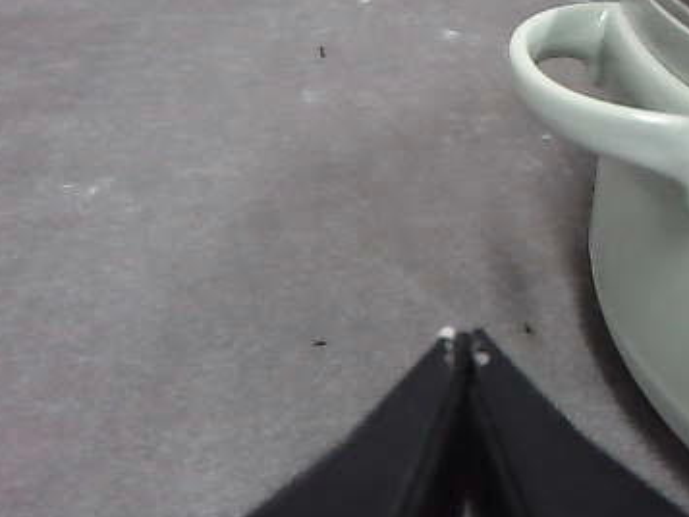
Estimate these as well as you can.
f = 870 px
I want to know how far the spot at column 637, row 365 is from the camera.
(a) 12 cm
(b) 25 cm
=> b
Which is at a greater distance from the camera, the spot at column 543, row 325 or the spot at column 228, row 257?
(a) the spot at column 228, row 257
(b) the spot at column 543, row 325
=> a
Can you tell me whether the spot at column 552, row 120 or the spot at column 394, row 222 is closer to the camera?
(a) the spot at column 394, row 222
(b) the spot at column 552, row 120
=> b
